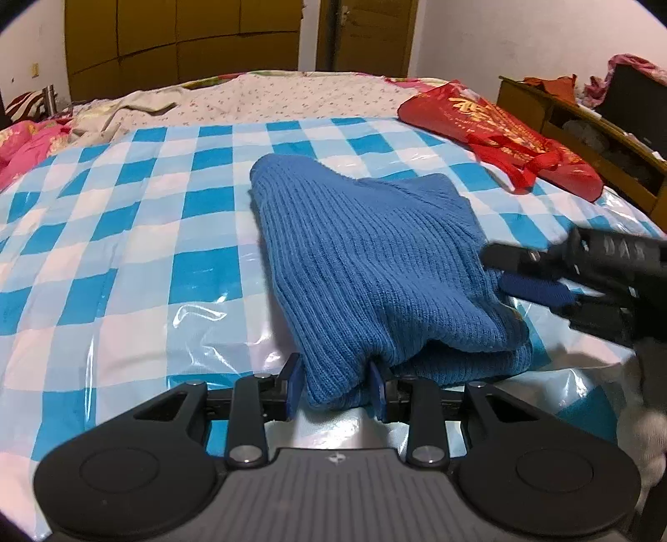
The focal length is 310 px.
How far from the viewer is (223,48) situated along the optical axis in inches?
56.93

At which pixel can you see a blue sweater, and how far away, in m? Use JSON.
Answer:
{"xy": [367, 259], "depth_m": 0.178}

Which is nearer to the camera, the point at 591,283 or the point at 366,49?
the point at 591,283

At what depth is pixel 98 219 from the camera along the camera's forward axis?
0.873 feet

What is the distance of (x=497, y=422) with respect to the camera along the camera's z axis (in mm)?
68

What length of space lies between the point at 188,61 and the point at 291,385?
2.211m

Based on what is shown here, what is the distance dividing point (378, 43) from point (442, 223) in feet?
9.216

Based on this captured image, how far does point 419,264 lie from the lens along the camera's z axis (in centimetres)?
18.4

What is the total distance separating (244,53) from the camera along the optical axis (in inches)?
60.19

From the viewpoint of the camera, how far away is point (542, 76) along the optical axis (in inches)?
48.42

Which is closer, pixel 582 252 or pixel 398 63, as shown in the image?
pixel 582 252

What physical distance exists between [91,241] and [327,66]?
2.742 metres

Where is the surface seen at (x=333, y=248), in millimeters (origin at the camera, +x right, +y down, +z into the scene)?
(-2, -24, 179)

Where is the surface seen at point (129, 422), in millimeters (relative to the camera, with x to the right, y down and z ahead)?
(-53, 34, 61)

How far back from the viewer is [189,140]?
39.2cm

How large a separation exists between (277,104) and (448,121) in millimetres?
383

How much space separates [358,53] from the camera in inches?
81.85

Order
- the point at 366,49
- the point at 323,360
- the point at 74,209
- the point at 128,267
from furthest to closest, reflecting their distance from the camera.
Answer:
the point at 366,49, the point at 74,209, the point at 128,267, the point at 323,360
